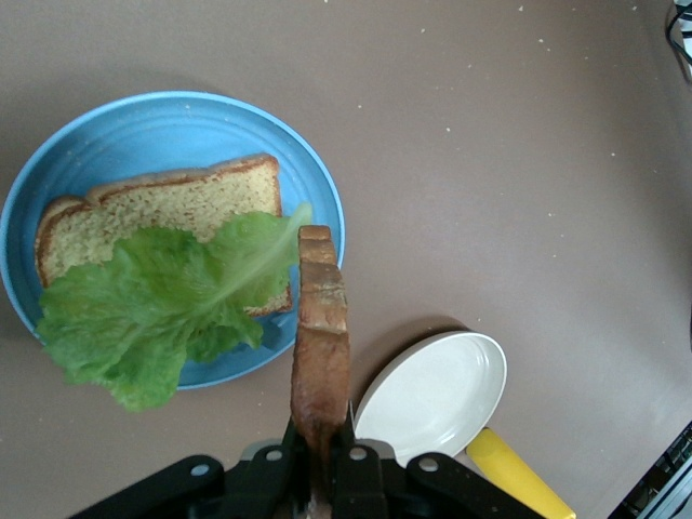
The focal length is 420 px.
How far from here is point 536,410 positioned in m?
0.61

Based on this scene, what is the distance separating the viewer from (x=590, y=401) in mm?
688

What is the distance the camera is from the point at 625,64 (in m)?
0.39

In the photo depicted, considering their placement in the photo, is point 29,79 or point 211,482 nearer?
point 211,482

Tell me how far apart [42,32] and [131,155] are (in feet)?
0.22

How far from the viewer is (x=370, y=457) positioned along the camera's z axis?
0.382 ft

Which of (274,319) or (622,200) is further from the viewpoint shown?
(622,200)

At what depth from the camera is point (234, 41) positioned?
241mm

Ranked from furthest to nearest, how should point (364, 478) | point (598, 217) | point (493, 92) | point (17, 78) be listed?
point (598, 217)
point (493, 92)
point (17, 78)
point (364, 478)

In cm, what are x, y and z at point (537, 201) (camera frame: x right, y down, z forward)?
(18.8, -6.3, 41.8)

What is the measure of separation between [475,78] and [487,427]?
439 mm

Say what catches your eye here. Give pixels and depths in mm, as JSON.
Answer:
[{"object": "blue plate", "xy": [162, 124], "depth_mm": 237}, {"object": "top bread slice", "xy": [320, 330], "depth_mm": 129}]

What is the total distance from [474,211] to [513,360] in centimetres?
23.6

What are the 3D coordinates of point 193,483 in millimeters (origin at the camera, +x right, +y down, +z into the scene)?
(-39, 54, 103)

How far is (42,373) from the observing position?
27.0 centimetres

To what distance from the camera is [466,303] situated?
43.3 centimetres

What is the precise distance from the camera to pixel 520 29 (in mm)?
325

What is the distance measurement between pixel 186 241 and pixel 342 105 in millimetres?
137
